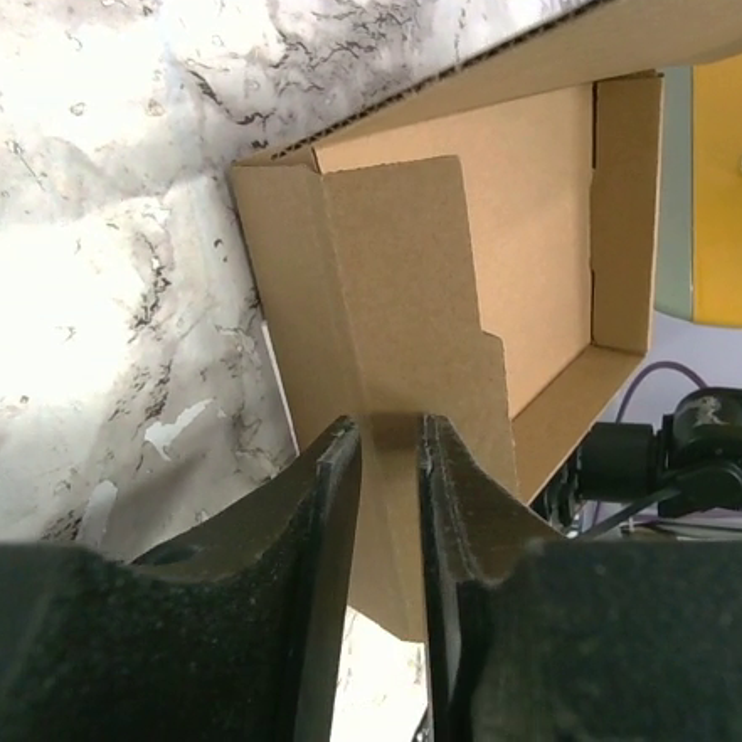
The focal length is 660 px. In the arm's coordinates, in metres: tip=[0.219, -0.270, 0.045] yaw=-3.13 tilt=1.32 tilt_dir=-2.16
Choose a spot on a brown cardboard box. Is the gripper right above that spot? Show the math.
Brown cardboard box: pixel (453, 241)
Going straight down, the gripper lands at: (388, 428)
Gap right in the picture ≈ -0.011 m (as if seen from straight overhead; perspective puts the point's pixel right of the landing spot)
Gap up in the picture ≈ 0.039 m
Picture right, in the arm's axes = (cos(yaw), sin(yaw)) = (cos(-3.13), sin(-3.13)) = (-1.000, -0.012)
Picture up, in the arm's axes = (-sin(yaw), cos(yaw)) = (0.012, -1.000)
Move = gap right × picture right + gap up × picture up = -0.011 × (-1.000, -0.012) + 0.039 × (0.012, -1.000) = (0.011, -0.039) m
Goal = tip + move = (0.219, -0.270) + (0.011, -0.039) = (0.230, -0.309) m
Distance to move = √(0.011² + (-0.039)²) = 0.041 m
Lined up (within 0.02 m)? 0.041 ≥ 0.02, so no
